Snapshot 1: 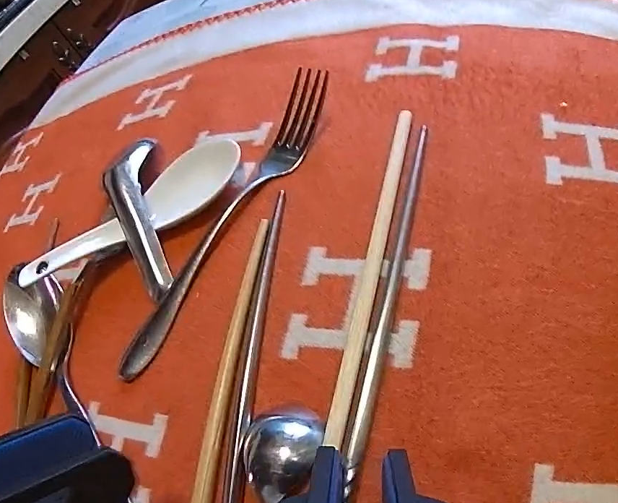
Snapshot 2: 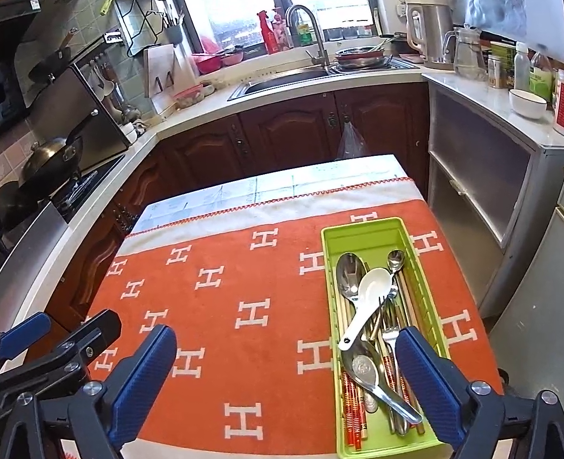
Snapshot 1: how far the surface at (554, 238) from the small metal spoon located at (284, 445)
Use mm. 116mm
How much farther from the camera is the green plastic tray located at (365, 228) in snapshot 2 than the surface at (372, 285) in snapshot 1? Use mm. 237mm
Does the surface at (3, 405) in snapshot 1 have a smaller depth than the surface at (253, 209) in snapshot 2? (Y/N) Y
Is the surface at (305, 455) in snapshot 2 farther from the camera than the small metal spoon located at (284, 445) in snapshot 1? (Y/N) Y
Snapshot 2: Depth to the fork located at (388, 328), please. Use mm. 289mm
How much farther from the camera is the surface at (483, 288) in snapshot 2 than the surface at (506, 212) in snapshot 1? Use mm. 577mm
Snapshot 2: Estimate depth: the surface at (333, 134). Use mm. 1039mm
